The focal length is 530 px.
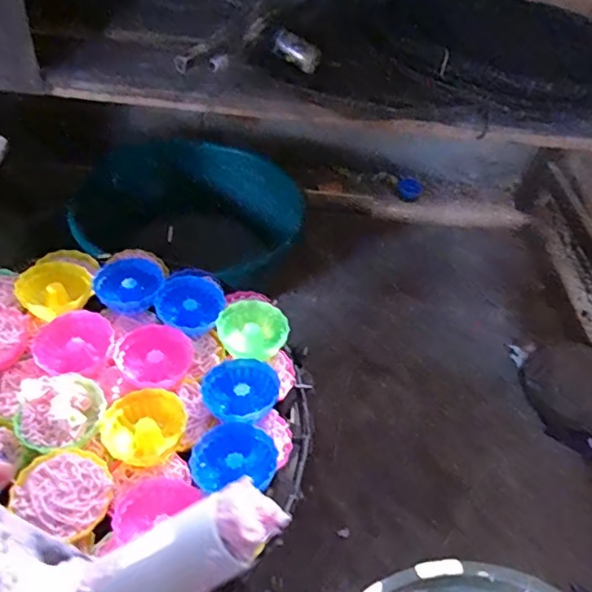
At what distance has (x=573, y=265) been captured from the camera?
1231 mm

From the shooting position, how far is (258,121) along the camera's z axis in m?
0.77

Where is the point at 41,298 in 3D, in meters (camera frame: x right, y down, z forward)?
(-0.228, 0.003, 0.479)

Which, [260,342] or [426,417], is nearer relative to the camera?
[260,342]

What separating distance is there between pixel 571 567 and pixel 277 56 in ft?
2.73

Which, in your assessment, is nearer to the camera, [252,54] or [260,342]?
[260,342]

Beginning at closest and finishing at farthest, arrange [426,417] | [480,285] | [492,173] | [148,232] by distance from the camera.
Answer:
[426,417], [148,232], [480,285], [492,173]

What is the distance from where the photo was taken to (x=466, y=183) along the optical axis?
1397 mm

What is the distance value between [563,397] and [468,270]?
40.3 cm

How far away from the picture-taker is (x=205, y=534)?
0.20 meters

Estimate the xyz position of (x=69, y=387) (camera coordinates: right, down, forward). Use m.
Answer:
(-0.173, 0.070, 0.406)

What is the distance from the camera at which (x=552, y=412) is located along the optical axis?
93.1cm

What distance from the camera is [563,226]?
1.30m

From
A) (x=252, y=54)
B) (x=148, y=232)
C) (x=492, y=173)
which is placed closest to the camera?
(x=252, y=54)

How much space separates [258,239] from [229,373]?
817 mm

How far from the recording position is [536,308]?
1.17 metres

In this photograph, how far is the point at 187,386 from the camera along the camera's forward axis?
45.1 centimetres

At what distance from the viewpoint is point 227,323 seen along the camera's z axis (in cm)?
47.6

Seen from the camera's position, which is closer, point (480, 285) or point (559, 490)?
point (559, 490)

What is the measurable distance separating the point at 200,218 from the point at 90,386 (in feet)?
2.59

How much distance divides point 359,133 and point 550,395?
725 mm

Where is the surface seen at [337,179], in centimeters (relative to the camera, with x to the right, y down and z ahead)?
(10.5, -29.8, 136.3)

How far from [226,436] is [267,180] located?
0.87m
